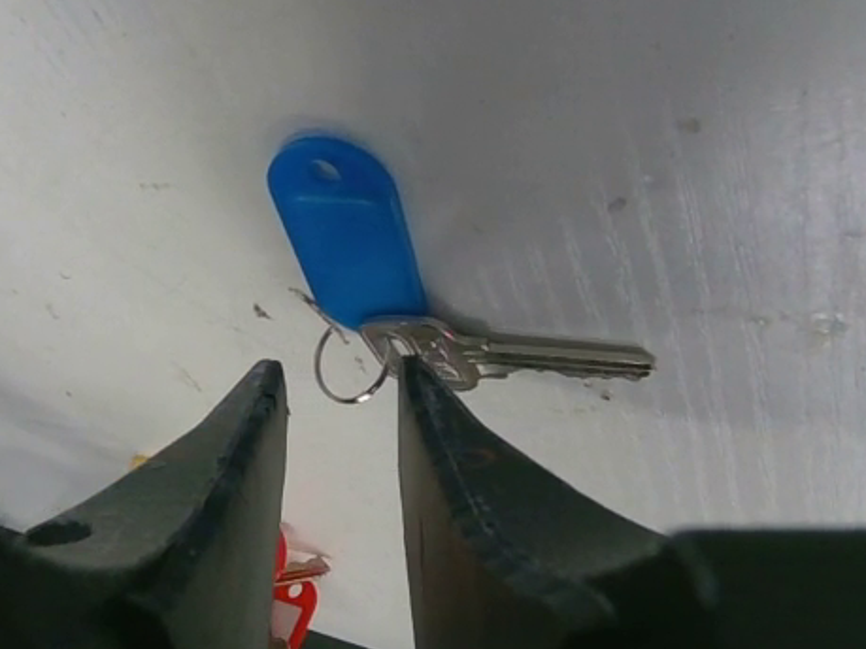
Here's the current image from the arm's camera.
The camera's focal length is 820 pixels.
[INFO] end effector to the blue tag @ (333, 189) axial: 11 millimeters
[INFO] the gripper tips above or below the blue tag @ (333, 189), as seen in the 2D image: below
